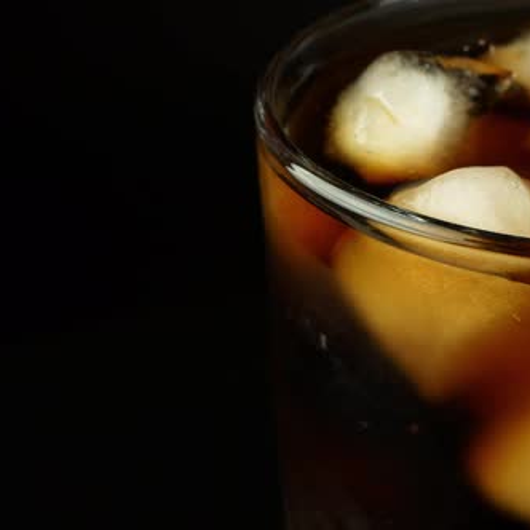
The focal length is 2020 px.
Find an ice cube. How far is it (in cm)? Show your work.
Position in the image: (447, 296)
Edges: (411, 379), (502, 168)
Apparent span = sqrt((502 - 411)^2 + (379 - 168)^2) = 230 px
Actual span: about 2.9 cm
Distance = focal length * actual span / apparent span = 2020 * 2.9 / 230 = 25.5 cm
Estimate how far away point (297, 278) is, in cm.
27.5
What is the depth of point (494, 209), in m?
0.26
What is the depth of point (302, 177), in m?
0.26
